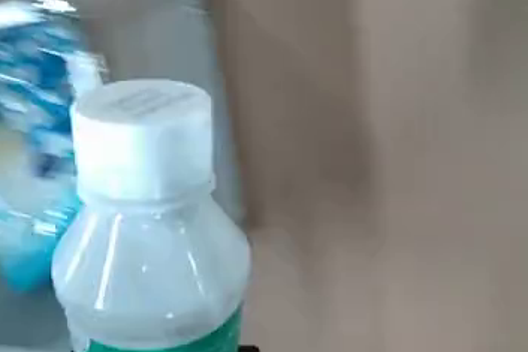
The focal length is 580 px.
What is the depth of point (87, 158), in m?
0.11
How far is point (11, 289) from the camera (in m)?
0.34
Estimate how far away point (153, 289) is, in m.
0.11
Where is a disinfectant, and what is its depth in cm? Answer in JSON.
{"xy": [148, 291], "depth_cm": 11.3}
